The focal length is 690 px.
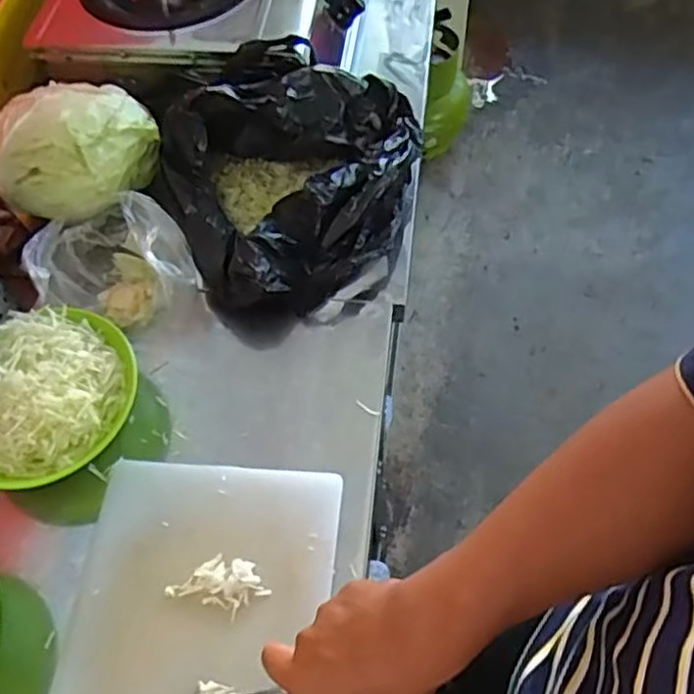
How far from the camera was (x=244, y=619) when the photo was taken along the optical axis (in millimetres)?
546

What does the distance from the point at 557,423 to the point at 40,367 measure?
110.0 cm

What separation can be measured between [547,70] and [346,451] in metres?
1.647

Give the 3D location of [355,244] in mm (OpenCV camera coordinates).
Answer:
(9, -106, 713)

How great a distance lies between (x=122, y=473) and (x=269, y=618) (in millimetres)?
185

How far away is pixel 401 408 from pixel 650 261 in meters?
0.693

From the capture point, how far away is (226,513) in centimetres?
58.8

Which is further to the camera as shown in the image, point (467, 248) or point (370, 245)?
point (467, 248)

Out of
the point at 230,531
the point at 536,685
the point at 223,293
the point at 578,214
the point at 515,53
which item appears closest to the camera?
the point at 536,685

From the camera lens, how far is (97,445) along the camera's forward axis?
598 mm

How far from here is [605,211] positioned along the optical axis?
1697mm

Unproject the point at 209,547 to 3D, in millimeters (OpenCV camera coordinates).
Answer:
(-115, 167, 573)

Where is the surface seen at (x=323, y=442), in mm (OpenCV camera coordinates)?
(-21, 87, 624)

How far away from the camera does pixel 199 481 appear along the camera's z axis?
605 mm

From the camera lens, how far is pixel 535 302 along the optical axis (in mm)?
1576

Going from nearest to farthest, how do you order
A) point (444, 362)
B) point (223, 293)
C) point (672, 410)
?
point (672, 410) → point (223, 293) → point (444, 362)

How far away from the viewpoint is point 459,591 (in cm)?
38.8

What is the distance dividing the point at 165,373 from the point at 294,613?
26.0 cm

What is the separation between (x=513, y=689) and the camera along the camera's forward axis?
1.727 ft

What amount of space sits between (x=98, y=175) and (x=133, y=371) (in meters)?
0.218

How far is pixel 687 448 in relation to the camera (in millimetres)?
348

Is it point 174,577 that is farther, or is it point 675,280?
point 675,280

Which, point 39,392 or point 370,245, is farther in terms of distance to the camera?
point 370,245
